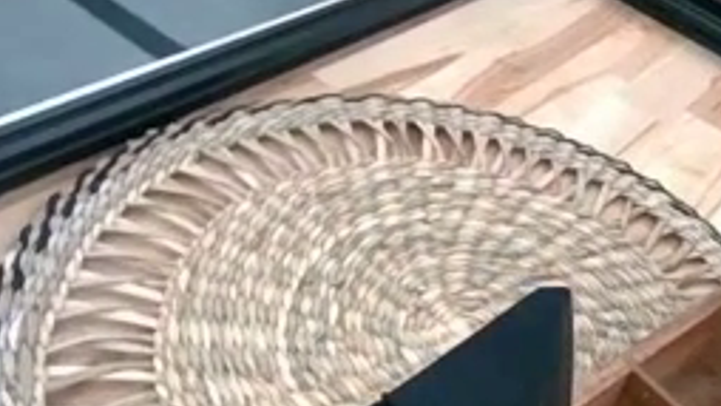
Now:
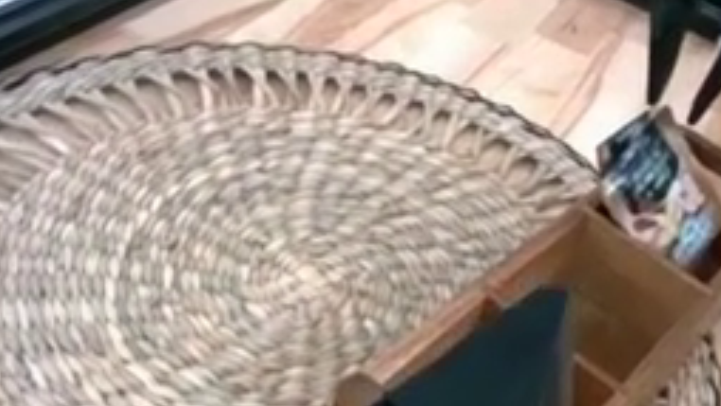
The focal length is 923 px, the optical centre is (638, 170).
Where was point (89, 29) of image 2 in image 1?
[283, 74]
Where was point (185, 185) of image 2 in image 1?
[355, 229]
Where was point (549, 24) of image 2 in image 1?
[701, 103]
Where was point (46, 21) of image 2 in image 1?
[250, 64]
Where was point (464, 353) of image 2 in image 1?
on the gripper
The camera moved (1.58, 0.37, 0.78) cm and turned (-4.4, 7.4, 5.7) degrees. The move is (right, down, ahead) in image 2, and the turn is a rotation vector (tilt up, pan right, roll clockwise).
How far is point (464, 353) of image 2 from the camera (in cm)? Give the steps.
Match in image 1: it moves with the camera, so can't triangulate
Estimated depth ≈ 8.6 cm
